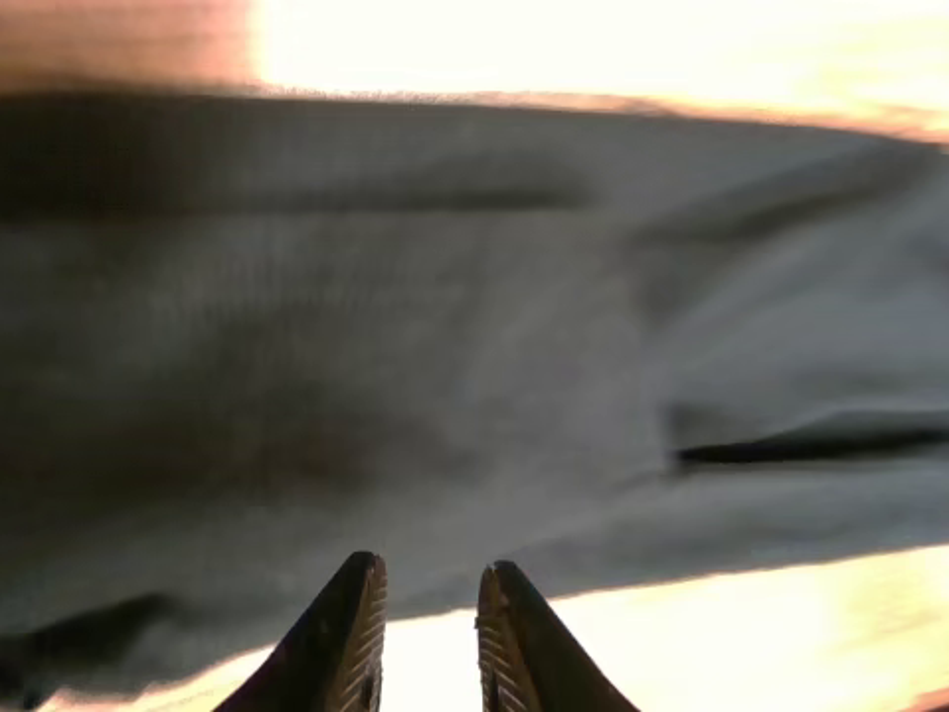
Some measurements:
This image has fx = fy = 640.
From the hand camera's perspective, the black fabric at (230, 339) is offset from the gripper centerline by 0.1 cm up.
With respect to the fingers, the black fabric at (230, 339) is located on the left.
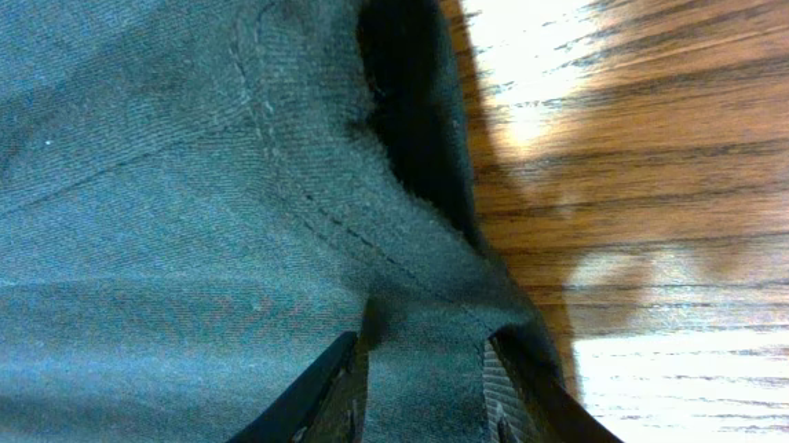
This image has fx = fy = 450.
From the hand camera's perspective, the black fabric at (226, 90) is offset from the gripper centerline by 5.5 cm up.
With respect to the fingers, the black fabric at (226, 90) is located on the left.
